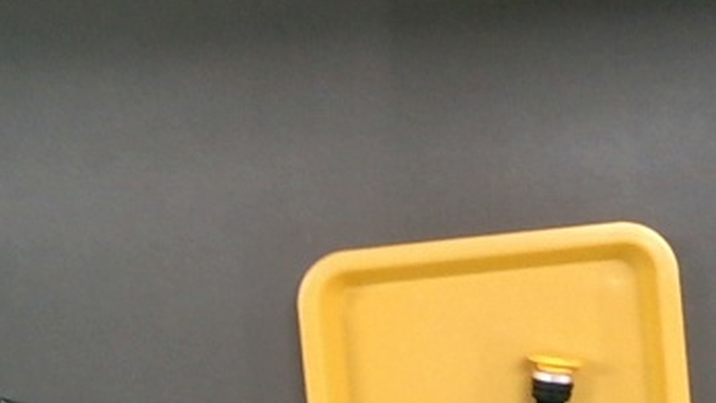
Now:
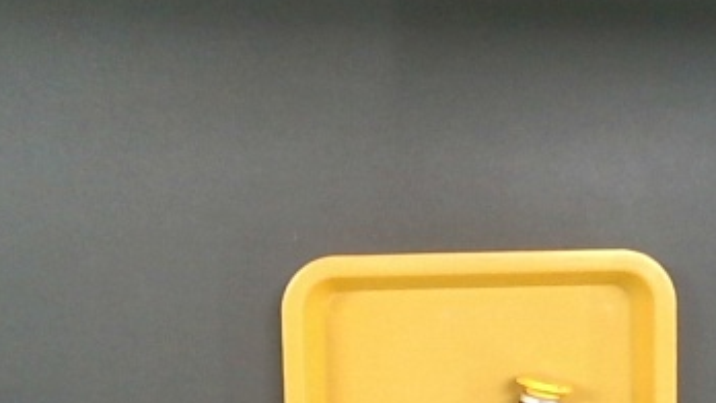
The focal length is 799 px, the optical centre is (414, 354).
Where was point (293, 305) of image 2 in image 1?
[308, 301]
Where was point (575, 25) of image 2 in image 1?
[559, 14]
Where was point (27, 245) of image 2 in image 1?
[64, 266]
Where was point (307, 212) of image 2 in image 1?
[318, 214]
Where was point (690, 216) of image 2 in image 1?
[687, 187]
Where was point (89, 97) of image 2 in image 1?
[111, 124]
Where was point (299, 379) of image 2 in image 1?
[318, 370]
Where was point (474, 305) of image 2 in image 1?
[482, 289]
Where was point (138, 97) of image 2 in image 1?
[156, 120]
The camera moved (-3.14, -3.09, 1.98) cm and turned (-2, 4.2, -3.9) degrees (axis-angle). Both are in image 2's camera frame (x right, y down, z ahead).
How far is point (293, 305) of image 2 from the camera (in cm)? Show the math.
Match in image 1: (308, 301)
Lens distortion: small
Without the rotation = (308, 301) rotated by (2, -4.2, 3.9) degrees = (252, 263)
Shift in y = 263 − 305 = -42 px
Pixels from centre = 263 − 354 = -91 px
Depth = (focal length × move down − pixels from centre × move ahead) ÷ shift = (799 × (-3.09) − (-91) × 1.98) ÷ (-42) = (-2468.91 − (-180.18)) ÷ (-42) = -2288.73 ÷ (-42) = 54.5 cm
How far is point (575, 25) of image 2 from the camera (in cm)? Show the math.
Match in image 1: (559, 14)
Lens distortion: small
Without the rotation = (559, 14) rotated by (2, -4.2, 3.9) degrees = (525, -6)
Shift in x = 525 − 575 = -50 px
Pixels from centre = 525 − 414 = 111 px
Depth = (focal length × move right − pixels from centre × move ahead) ÷ shift = (799 × (-3.14) − 111 × 1.98) ÷ (-50) = (-2508.86 − 219.78) ÷ (-50) = -2728.64 ÷ (-50) = 54.6 cm
